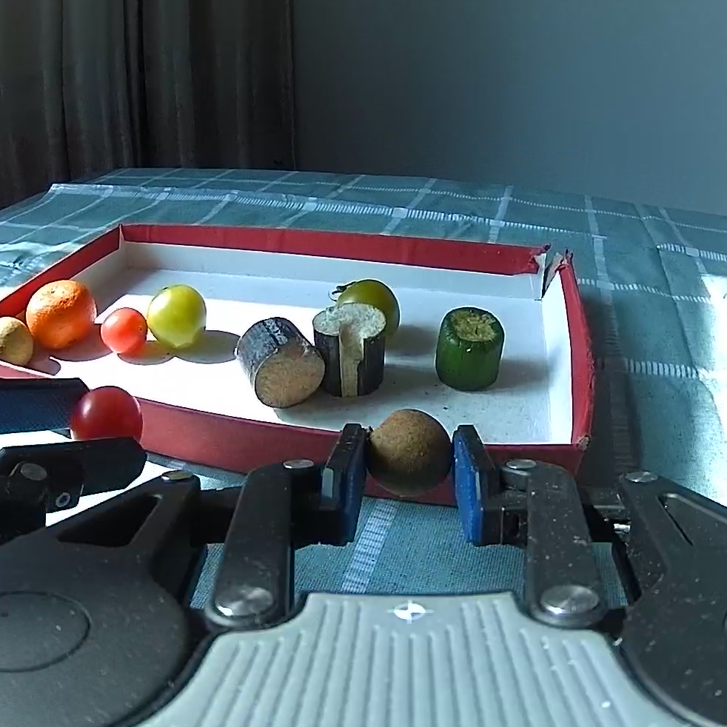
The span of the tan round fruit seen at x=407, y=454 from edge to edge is 0.8 in.
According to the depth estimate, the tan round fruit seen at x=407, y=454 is 5.3 in from the camera.
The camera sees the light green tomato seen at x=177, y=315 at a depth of 10.8 in.
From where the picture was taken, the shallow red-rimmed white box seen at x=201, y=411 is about 7.5 in away.
